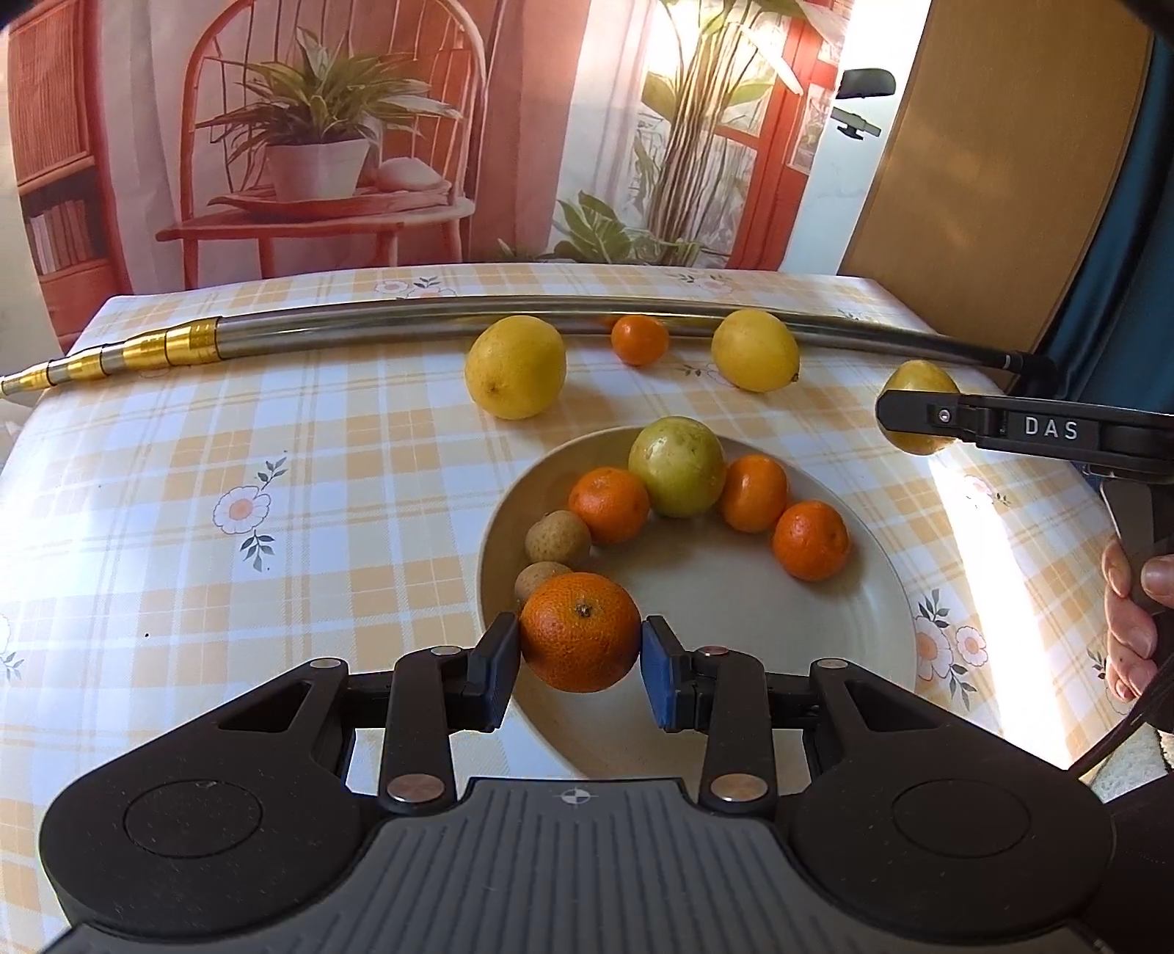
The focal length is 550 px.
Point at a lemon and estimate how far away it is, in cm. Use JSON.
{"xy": [515, 369], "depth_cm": 27.4}
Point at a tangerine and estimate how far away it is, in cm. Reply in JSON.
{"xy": [580, 621], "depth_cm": 14.6}
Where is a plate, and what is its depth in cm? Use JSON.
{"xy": [719, 588], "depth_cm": 24.5}
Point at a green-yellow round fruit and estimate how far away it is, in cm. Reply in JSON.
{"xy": [915, 376], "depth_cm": 21.6}
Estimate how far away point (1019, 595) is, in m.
0.274
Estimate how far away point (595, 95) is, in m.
0.576
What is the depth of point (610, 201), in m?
0.700
